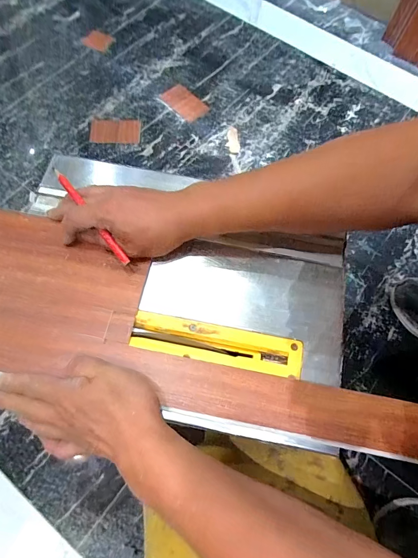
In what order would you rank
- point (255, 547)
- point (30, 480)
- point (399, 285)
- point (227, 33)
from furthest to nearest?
point (227, 33) > point (399, 285) > point (30, 480) > point (255, 547)

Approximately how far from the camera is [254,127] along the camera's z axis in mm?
846

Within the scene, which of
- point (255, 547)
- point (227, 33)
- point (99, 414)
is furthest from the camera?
point (227, 33)

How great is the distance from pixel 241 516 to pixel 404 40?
1.23 metres

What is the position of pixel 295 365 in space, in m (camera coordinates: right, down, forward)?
(0.091, 0.092, 0.354)

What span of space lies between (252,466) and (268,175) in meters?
0.31

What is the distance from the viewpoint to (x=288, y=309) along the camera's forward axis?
14.87 inches

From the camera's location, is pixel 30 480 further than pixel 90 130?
No

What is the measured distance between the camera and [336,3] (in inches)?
40.59

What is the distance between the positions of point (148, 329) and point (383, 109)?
2.943 ft

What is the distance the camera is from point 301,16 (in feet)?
3.40

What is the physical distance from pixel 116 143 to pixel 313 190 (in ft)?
2.04

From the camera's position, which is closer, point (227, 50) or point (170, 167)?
point (170, 167)

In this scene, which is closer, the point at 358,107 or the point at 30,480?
the point at 30,480

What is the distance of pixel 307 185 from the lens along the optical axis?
1.040 ft

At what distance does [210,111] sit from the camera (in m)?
0.86

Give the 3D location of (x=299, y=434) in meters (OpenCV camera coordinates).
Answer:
(0.088, 0.152, 0.328)

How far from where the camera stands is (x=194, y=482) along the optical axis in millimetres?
255

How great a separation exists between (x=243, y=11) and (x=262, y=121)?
45.5cm

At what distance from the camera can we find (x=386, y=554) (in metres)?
0.24

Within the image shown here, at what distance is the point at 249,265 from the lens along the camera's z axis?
0.40m

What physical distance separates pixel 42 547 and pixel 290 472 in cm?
43.4

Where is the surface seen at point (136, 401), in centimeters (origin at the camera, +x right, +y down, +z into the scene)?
(-6.5, 11.0, 29.9)
